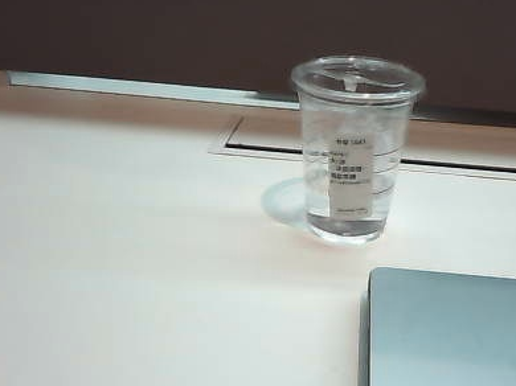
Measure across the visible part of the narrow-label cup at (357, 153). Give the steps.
Physical span ≈ 13.8 cm
Opposite edges: (357, 57), (357, 239)
Apparent span = 239 - 57 = 182 px
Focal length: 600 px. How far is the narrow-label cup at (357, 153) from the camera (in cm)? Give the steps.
Distance from the camera = focal length · physical span / apparent span = 600 · 13.8 / 182 = 45.5 cm
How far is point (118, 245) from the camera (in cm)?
44.3
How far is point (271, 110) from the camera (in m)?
0.729
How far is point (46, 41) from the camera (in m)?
0.710
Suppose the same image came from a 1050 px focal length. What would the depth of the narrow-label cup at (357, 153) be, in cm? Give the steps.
Distance from the camera = focal length · physical span / apparent span = 1050 · 13.8 / 182 = 79.6 cm
